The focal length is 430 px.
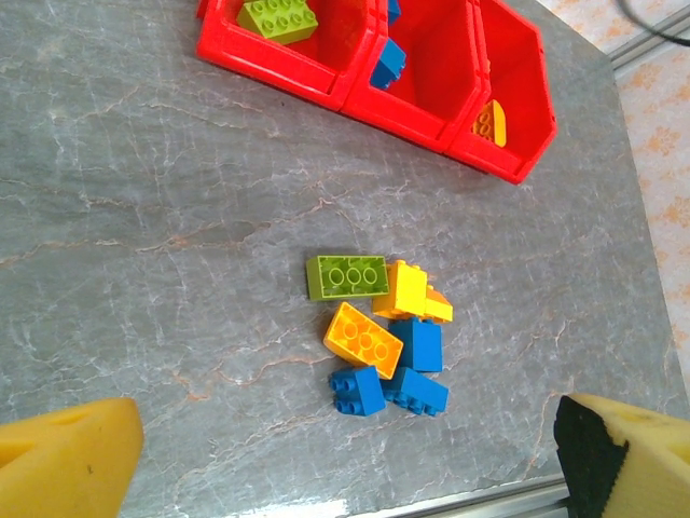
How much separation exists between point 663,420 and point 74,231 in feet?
0.93

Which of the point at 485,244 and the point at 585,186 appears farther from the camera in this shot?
the point at 585,186

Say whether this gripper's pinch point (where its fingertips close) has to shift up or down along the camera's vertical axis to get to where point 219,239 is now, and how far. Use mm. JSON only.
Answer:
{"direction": "up", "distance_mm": 50}

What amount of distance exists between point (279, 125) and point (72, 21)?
154mm

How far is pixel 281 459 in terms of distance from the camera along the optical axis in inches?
11.30

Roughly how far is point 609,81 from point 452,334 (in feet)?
2.27

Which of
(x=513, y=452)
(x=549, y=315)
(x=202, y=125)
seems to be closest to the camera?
(x=202, y=125)

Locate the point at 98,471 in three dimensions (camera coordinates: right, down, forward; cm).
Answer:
(-4.7, 4.1, 8.2)

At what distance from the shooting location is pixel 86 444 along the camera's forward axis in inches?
3.10

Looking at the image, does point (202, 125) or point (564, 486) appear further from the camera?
point (564, 486)

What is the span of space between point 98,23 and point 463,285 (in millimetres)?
373

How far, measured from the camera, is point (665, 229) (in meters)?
0.74

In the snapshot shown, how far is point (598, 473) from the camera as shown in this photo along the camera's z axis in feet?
0.25

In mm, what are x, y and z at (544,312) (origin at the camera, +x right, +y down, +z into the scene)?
(241, 61, 495)

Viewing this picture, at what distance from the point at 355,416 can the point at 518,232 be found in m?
0.31

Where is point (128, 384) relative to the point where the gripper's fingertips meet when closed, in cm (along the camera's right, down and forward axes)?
(-12.5, 3.9, 15.5)

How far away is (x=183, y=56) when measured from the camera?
1.045ft

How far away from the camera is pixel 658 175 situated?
0.77 meters

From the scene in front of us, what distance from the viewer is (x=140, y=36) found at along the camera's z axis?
11.95 inches

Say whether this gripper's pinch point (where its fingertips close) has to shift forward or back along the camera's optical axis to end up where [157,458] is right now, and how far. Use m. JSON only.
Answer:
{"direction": "forward", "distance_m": 0.154}

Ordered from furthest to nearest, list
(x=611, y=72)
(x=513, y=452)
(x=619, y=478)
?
(x=611, y=72), (x=513, y=452), (x=619, y=478)

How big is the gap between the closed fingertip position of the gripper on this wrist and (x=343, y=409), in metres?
0.23

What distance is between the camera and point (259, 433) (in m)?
0.28

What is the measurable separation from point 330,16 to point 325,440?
0.36m

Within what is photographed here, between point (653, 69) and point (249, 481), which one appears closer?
point (249, 481)

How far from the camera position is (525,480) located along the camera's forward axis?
1.343 ft

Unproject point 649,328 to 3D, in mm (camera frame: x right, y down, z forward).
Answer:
(469, 103, 635)
